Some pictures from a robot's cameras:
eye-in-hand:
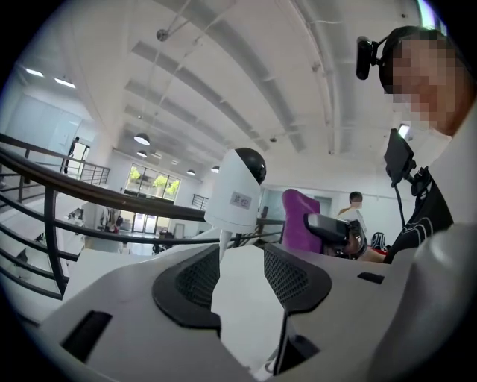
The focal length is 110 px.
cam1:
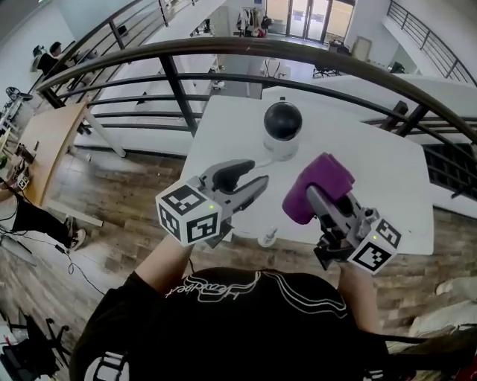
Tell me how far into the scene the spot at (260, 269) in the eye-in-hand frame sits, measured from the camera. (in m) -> 0.70 m
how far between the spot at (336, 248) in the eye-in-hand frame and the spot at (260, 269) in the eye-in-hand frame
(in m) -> 0.72 m
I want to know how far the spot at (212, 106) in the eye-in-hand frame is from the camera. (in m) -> 3.07 m
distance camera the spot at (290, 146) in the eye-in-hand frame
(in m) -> 4.08 m
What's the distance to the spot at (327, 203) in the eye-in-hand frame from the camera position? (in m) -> 4.52 m
